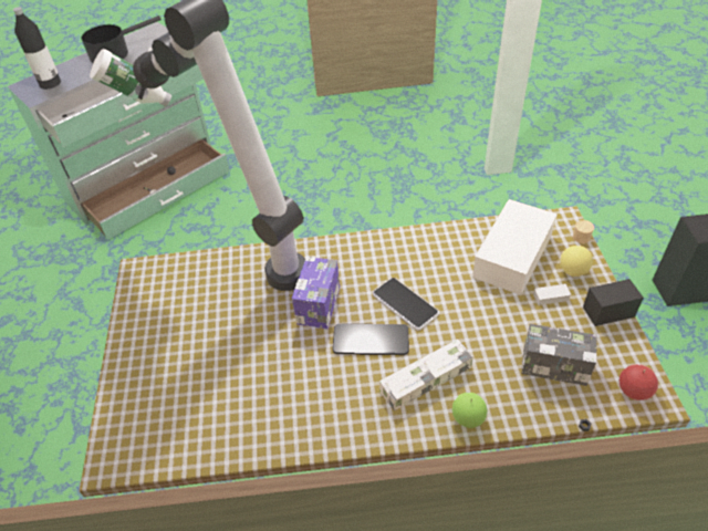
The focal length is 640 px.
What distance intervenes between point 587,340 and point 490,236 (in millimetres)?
322

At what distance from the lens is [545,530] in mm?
976

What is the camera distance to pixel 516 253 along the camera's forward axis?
139.0 centimetres

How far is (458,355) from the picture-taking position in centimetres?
125.8

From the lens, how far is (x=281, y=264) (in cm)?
140.0

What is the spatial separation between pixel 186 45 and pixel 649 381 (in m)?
1.01

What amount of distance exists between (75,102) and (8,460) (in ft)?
4.70

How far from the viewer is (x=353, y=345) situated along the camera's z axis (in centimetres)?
132.0

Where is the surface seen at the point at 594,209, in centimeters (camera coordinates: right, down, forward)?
(103.1, -24.0, 280.1)

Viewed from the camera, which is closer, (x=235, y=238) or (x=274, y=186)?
(x=274, y=186)

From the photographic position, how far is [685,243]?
2262 millimetres

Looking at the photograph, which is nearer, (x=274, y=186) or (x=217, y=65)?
(x=217, y=65)

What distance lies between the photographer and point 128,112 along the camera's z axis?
8.384 ft

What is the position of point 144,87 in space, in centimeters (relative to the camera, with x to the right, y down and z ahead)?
(-43.4, -36.8, 130.7)

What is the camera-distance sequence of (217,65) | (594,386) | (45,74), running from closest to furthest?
(217,65) < (594,386) < (45,74)

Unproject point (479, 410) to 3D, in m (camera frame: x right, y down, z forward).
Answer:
(0.224, 0.261, 1.159)

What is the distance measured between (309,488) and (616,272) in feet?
6.86

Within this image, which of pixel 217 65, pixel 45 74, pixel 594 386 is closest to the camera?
pixel 217 65

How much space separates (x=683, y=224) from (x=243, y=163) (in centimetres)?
169.5

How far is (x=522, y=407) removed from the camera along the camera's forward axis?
1.22 m

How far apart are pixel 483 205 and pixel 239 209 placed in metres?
1.10

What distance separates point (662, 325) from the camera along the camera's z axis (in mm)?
2376
